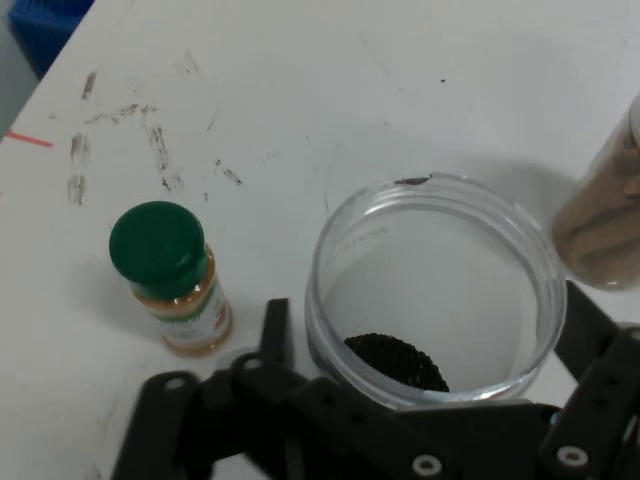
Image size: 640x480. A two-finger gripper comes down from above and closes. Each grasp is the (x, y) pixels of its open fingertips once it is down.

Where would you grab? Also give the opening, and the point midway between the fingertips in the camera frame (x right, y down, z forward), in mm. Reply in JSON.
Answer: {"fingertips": [[106, 302], [234, 242]], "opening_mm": 59, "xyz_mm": [-65, 14, 264]}

